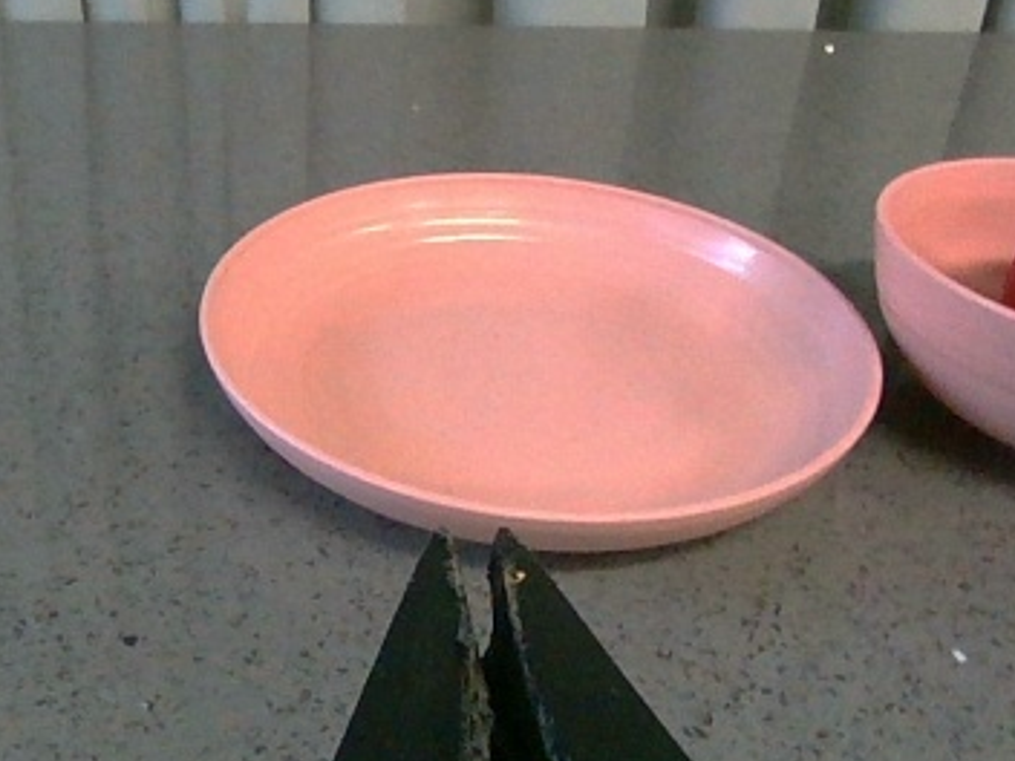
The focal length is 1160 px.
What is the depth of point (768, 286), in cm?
36.5
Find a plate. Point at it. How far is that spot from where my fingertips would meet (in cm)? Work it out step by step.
Where the fingertips would meet: at (446, 548), depth ≈ 10.2 cm
Plate: at (586, 367), depth ≈ 35.2 cm
Forward = object depth − fingertip depth = 35.2 − 10.2 = 25.0 cm
Right of the fingertips ≈ 6.5 cm
Down from the fingertips ≈ -0.2 cm
Straight-line distance = √(forward² + right² + down²) = √(25.0² + 6.5² + (-0.2)²) = 25.8 cm
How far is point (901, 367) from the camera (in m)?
0.36
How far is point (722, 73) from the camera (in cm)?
63.8
